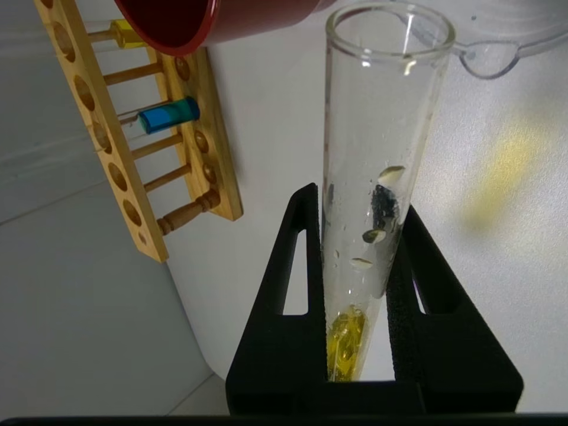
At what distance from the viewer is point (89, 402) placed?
56.5 cm

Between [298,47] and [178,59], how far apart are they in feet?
0.373

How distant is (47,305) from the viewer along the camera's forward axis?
0.487m

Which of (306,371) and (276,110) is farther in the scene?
(276,110)

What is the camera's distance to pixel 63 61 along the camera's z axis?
0.811 ft

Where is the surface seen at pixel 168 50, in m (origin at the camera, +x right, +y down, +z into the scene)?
(-0.046, -0.066, 0.158)

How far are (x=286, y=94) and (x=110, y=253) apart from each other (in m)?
0.383

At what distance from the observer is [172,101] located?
324mm

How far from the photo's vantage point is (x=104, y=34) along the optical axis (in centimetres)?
26.1

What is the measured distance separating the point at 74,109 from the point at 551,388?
502 millimetres

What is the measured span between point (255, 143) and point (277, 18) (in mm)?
137

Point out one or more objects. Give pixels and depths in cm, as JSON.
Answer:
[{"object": "container", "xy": [490, 58], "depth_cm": 12.0}]

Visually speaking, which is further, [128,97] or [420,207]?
[128,97]

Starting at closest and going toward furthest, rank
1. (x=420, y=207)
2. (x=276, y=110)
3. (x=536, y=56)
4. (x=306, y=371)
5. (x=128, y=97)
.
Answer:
(x=306, y=371)
(x=536, y=56)
(x=420, y=207)
(x=276, y=110)
(x=128, y=97)

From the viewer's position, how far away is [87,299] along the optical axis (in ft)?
1.710

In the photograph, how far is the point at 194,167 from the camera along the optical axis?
13.85 inches

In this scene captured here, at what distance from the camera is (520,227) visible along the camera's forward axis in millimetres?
177

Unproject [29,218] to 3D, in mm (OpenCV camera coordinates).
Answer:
(-281, 6, 447)
